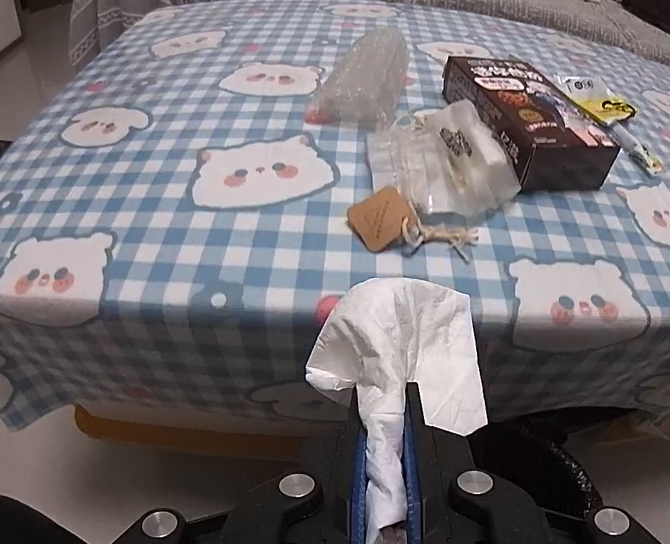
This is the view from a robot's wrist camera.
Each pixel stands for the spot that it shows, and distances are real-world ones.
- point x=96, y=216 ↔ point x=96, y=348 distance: 9 cm
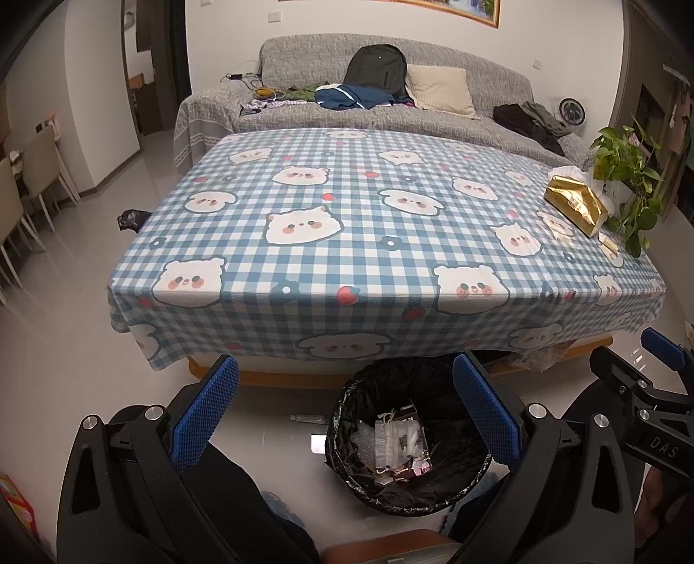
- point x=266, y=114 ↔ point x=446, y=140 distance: 80 cm
